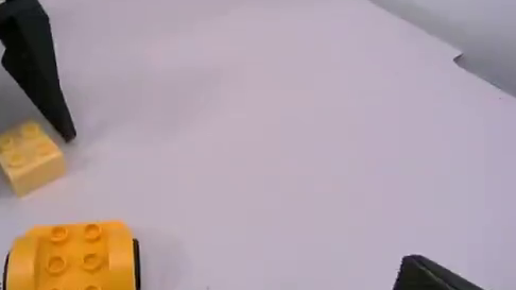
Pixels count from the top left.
<question>left or right for the small pale yellow block</question>
<answer>Left.</answer>
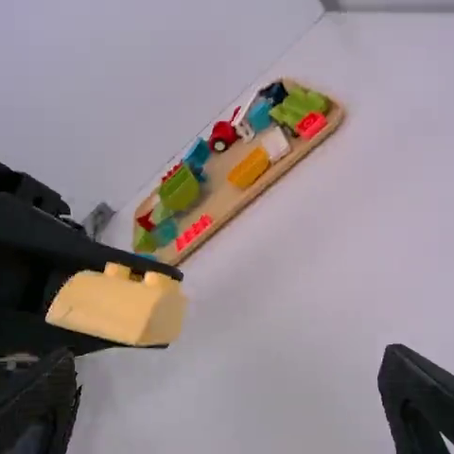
<question>left or right for the yellow block seen at (113, 306)</question>
<answer>Left.</answer>
